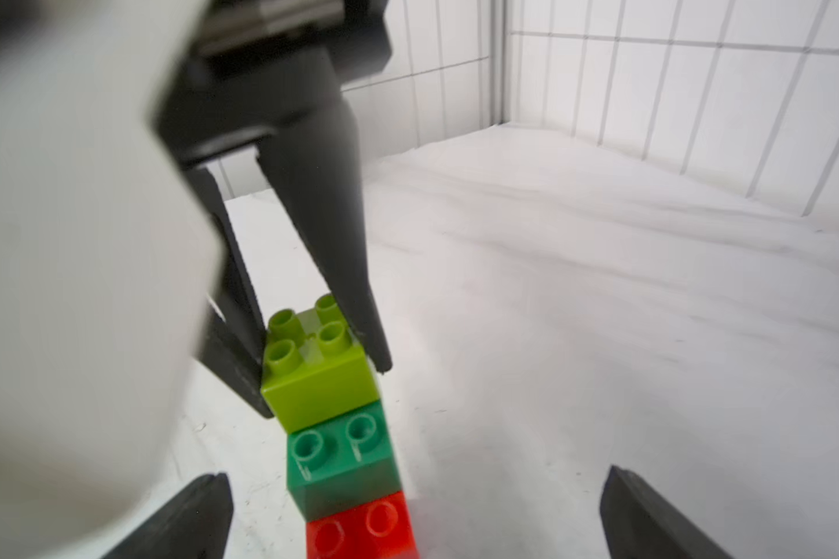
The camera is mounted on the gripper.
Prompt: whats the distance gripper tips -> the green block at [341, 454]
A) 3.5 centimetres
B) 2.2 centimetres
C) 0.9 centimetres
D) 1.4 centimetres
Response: A) 3.5 centimetres

